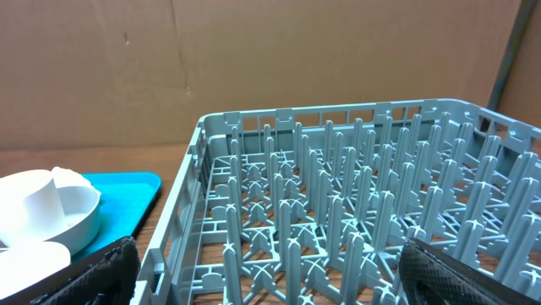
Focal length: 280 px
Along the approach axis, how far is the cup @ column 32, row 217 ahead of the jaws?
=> About 174 millimetres
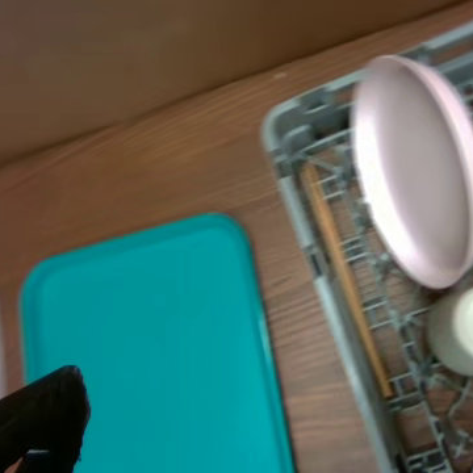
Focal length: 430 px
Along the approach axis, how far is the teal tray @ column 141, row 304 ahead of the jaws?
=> About 350 millimetres
